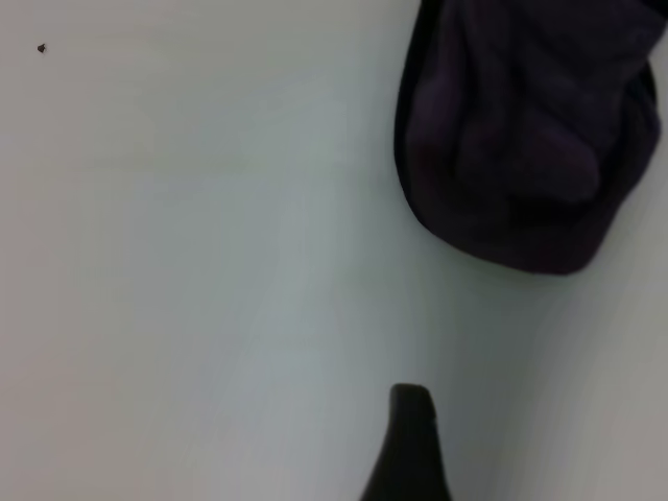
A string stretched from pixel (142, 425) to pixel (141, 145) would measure 14.8cm.
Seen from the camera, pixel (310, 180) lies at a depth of 32.0cm.
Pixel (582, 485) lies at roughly 33.6cm from the camera.
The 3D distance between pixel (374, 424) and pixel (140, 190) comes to 17.1cm.
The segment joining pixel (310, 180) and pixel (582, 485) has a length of 21.4cm.
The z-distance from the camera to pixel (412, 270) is 32.4cm.
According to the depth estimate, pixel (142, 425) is 34.1cm from the camera.
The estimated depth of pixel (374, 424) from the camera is 33.6cm.
